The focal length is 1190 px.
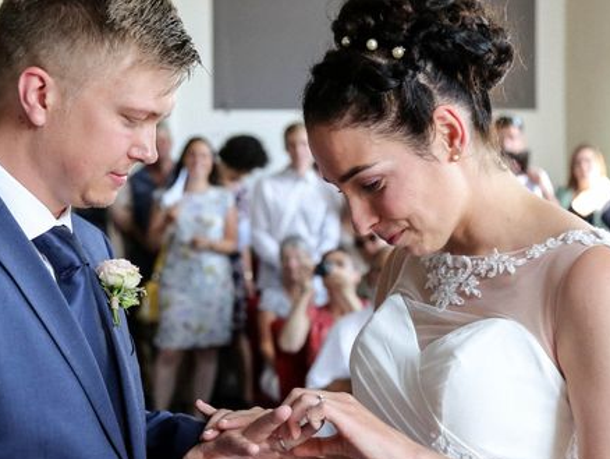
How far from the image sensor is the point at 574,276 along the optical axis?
1.86 m

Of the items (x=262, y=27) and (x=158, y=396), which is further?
(x=262, y=27)

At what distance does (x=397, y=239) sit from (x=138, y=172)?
6385mm

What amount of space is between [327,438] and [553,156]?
9.40 m

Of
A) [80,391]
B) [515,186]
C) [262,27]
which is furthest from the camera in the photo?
[262,27]

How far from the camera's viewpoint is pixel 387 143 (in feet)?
6.54

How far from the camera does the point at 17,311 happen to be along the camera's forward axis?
67.1 inches

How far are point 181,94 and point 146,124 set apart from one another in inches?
328

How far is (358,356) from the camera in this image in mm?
2219

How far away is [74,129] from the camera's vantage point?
1813 millimetres

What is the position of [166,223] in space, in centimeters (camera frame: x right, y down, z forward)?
(-87, -4, 748)

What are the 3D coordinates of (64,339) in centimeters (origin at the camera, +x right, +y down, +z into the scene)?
(-36, 16, 175)

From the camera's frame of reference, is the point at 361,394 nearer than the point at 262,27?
Yes

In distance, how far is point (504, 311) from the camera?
202 cm

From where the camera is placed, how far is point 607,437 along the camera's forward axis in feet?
5.80

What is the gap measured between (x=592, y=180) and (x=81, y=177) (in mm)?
7255

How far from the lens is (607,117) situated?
397 inches

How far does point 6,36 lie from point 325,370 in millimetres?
3490

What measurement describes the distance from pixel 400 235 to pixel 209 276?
5400 millimetres

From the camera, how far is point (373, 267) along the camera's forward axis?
567cm

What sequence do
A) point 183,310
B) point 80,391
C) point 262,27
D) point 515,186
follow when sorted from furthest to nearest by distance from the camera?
point 262,27 → point 183,310 → point 515,186 → point 80,391

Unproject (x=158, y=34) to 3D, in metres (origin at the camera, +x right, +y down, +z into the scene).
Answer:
(-0.23, -0.30, 1.84)

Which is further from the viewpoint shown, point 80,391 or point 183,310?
point 183,310
